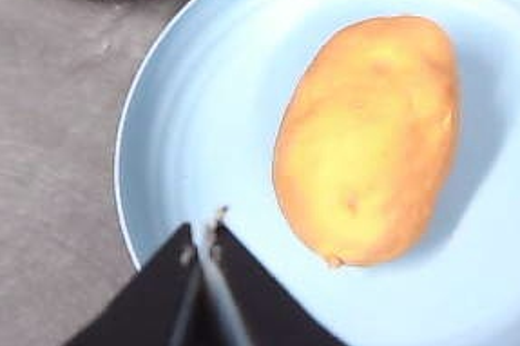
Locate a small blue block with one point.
I can't answer that: there isn't a small blue block in the photo.
